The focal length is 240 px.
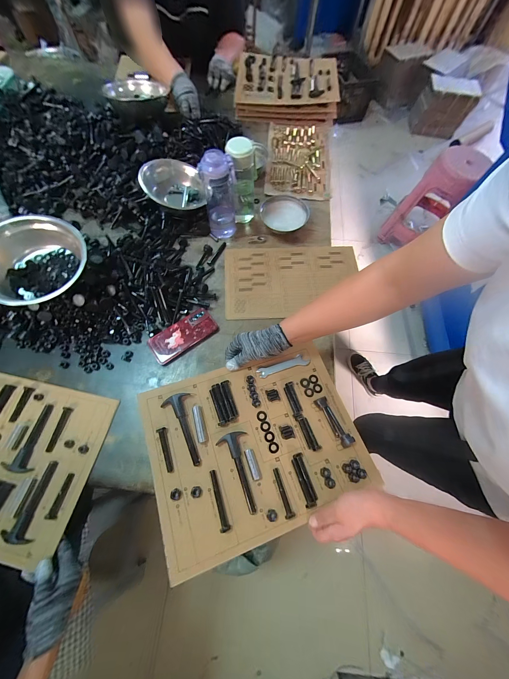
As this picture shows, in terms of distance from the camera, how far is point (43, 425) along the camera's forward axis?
0.533 meters

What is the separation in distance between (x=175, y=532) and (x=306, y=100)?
145.8cm

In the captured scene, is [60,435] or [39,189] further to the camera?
[39,189]

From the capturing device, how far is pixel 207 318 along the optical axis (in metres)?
0.616

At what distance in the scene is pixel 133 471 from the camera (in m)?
0.499

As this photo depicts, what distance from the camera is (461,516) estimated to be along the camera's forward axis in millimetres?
333

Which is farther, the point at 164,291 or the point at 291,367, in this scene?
the point at 164,291

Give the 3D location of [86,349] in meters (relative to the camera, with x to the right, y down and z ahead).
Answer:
(-0.415, 0.025, 0.590)

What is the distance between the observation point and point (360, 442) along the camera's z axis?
1.510 feet

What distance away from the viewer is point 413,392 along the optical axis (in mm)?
786

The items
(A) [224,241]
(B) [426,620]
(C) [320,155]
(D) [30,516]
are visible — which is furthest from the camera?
(B) [426,620]

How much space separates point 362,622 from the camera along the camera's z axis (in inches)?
39.41

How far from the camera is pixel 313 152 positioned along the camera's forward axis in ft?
2.949

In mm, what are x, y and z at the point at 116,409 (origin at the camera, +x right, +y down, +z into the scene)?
(-317, 162, 548)

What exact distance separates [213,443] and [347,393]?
1.065 meters

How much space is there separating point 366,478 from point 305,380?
204 mm

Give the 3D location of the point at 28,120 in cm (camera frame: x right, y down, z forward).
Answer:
(-81.3, -78.9, 85.7)

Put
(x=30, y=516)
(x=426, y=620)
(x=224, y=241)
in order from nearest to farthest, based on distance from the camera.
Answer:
1. (x=30, y=516)
2. (x=224, y=241)
3. (x=426, y=620)

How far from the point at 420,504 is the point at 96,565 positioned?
1244 millimetres

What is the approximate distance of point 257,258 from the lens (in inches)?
27.56

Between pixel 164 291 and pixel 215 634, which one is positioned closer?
pixel 164 291

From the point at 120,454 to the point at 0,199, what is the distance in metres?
0.865

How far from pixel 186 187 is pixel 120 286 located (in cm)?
39.6
